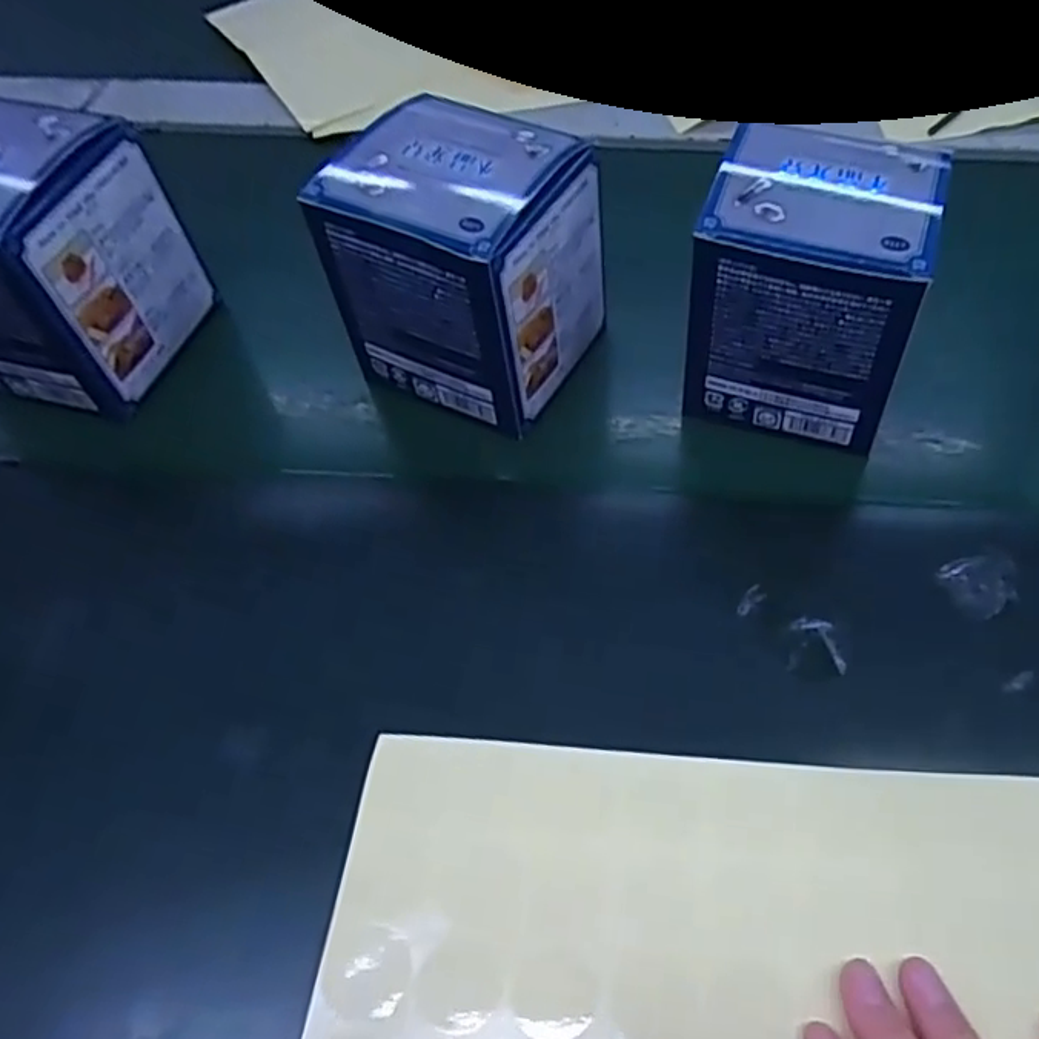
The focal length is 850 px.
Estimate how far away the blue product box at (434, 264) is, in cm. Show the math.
Opposite edges: (451, 100), (451, 411)
Physical size: about 12.6 cm
Size in the image = 411 - 100 = 311 px
Depth = focal length * physical size / size in the image = 850 * 12.6 / 311 = 34.4 cm
